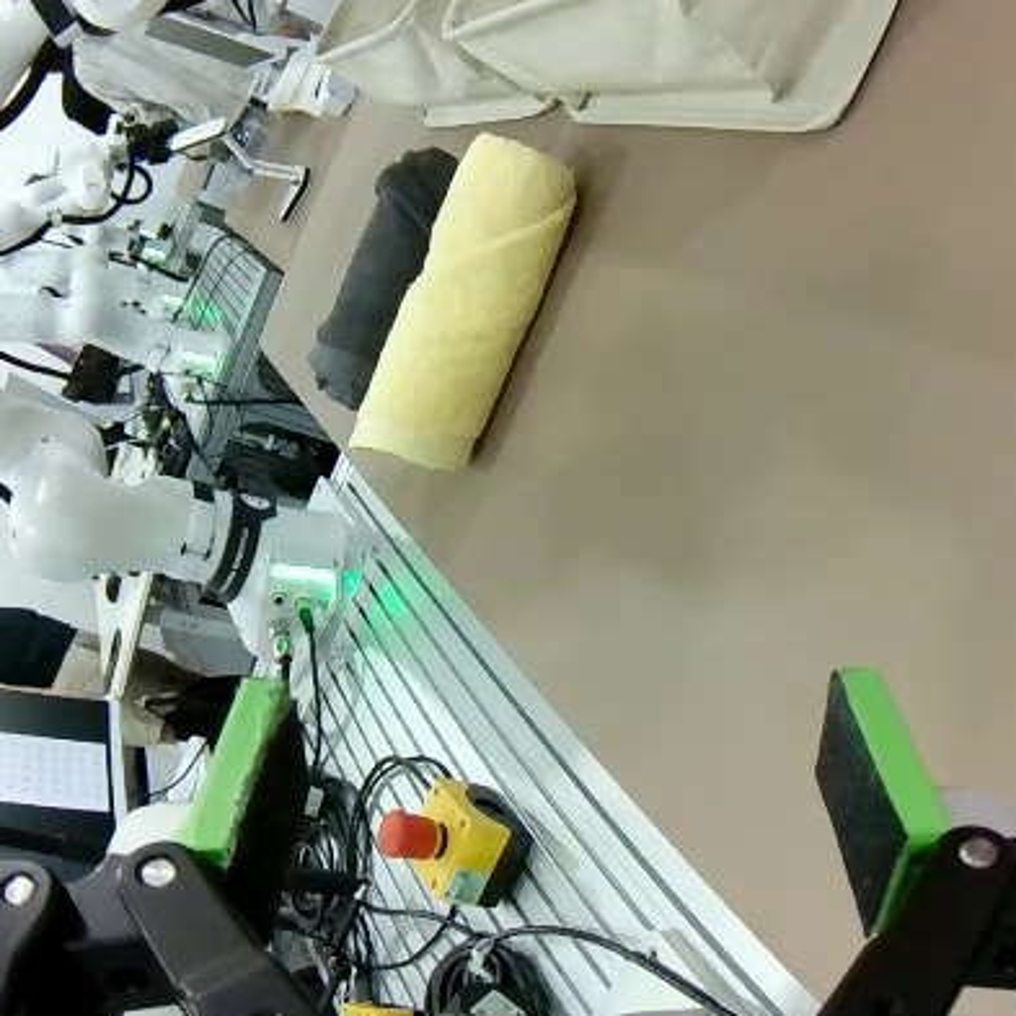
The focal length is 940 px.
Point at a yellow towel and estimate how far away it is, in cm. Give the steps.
Position in the image: (466, 298)
Opposite edges: (406, 461), (534, 150)
Size in pixels = sqrt((534 - 406)^2 + (461 - 150)^2) = 336 px
Real size: about 20.9 cm
Depth = focal length * real size / size in pixels = 940 * 20.9 / 336 = 58.5 cm
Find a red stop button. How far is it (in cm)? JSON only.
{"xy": [430, 833], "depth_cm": 65.8}
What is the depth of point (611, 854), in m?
0.608
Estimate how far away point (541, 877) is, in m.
0.655
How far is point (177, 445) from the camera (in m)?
2.135
